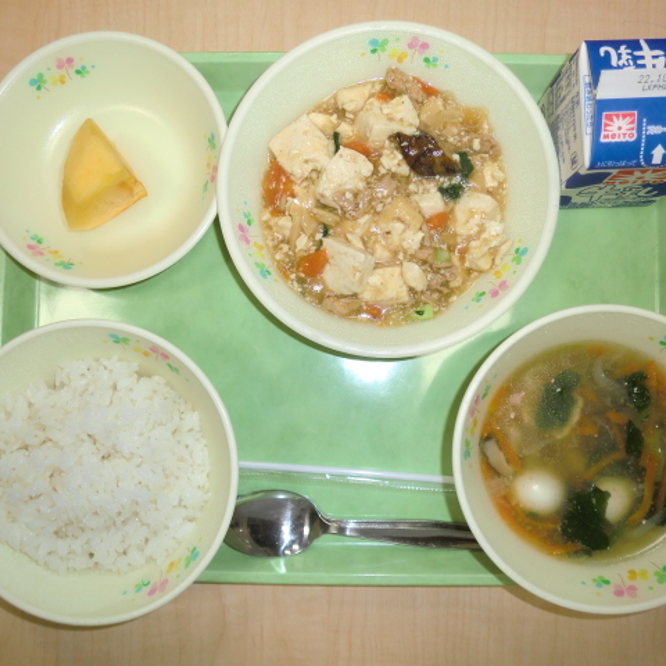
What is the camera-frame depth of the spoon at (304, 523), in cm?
33.2
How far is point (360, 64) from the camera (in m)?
0.303
